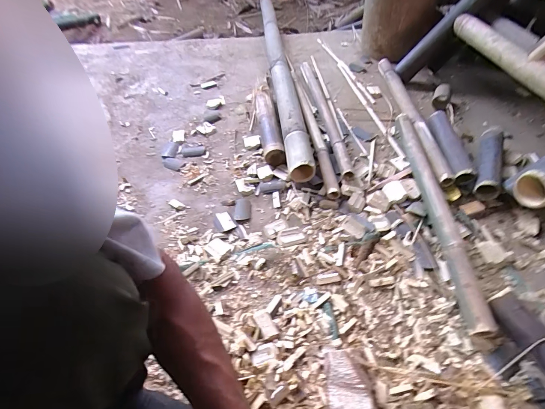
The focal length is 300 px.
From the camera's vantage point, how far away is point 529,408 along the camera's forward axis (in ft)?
1.522

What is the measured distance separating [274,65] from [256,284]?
83.8 cm

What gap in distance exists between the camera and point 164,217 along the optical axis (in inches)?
30.16

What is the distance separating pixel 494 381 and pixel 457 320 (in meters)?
0.106

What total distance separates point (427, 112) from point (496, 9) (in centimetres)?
38.0

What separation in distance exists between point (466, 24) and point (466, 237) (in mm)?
685

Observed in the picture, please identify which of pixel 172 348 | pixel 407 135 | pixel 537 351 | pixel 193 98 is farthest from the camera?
pixel 193 98

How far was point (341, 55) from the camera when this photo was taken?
129.3cm

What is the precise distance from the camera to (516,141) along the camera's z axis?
2.858ft

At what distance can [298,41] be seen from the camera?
4.498 feet

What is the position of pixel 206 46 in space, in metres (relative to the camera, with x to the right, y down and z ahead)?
(-0.295, -0.714, 1.395)

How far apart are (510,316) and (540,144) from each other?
2.023 feet

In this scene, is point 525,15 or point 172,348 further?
point 525,15

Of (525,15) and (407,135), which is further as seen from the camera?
(525,15)

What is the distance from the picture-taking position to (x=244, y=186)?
2.685ft

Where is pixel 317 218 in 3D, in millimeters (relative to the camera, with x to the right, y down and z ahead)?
(111, 34, 741)

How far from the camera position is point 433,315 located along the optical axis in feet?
1.872

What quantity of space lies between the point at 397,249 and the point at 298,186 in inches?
11.53

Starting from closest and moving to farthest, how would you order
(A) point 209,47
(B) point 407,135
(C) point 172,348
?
(C) point 172,348, (B) point 407,135, (A) point 209,47

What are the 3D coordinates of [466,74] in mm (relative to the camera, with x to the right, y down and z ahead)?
(737, -492, 1142)

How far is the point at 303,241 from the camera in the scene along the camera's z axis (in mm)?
700

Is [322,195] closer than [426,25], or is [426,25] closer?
[322,195]

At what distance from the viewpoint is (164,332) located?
1.020 ft
